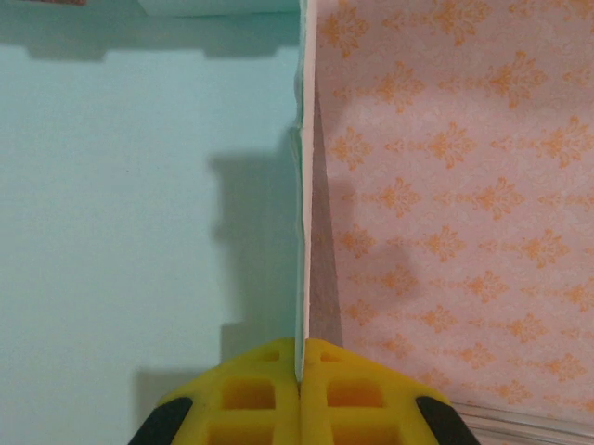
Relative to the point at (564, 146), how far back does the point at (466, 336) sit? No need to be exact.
about 17 cm
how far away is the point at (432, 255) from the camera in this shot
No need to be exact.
about 52 cm
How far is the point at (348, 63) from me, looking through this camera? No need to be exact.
about 43 cm
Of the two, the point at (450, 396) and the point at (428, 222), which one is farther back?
the point at (450, 396)
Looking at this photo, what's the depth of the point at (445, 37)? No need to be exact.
about 39 cm
